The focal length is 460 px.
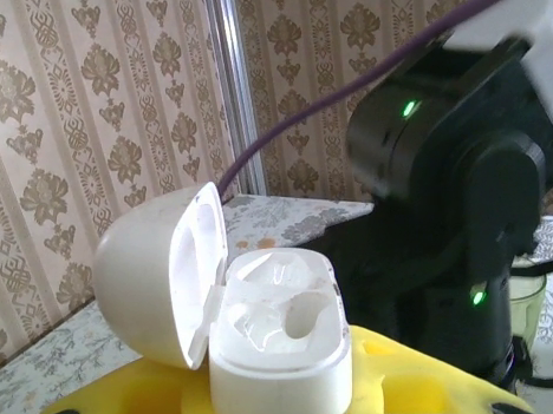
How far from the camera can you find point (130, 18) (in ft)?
2.225

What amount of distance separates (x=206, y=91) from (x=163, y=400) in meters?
0.819

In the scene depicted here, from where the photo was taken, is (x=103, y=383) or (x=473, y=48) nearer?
(x=103, y=383)

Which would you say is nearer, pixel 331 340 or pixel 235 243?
pixel 331 340

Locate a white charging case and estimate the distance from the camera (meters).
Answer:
[278, 363], 0.059 meters

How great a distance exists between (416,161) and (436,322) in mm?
80

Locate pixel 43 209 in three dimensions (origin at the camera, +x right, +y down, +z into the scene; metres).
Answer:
(-0.297, 0.003, 0.583)

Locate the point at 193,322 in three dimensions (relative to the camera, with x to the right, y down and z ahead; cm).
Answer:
(-1.2, 1.7, 6.7)

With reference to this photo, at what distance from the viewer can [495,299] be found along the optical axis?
19.9 centimetres

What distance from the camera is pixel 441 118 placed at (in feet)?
0.533

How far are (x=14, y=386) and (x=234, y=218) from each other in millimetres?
425

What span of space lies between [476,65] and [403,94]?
0.032 m

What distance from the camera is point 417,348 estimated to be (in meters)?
0.215

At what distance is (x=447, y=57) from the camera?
19.3 cm

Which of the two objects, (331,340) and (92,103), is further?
(92,103)

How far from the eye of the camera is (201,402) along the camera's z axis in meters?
0.065

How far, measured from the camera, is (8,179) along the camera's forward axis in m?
0.541

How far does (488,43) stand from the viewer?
178 millimetres
